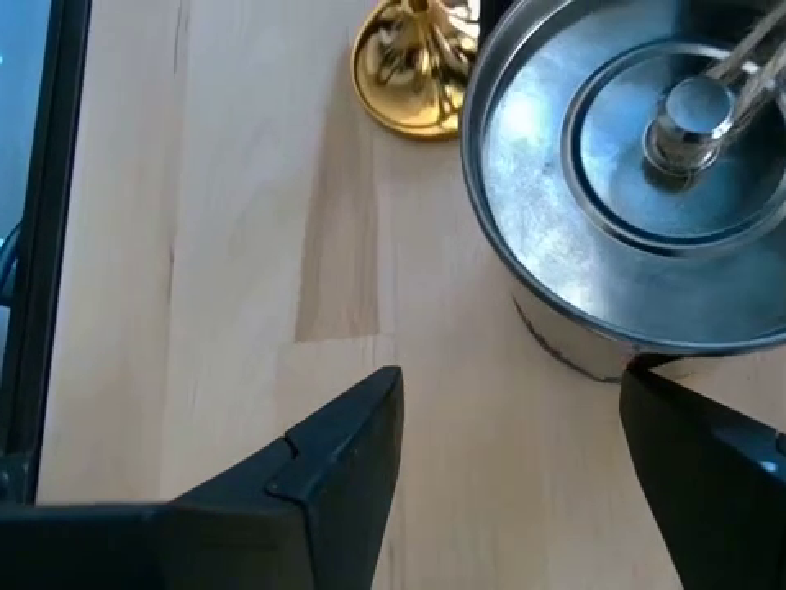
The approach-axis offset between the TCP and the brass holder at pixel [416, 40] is eleven centimetres.
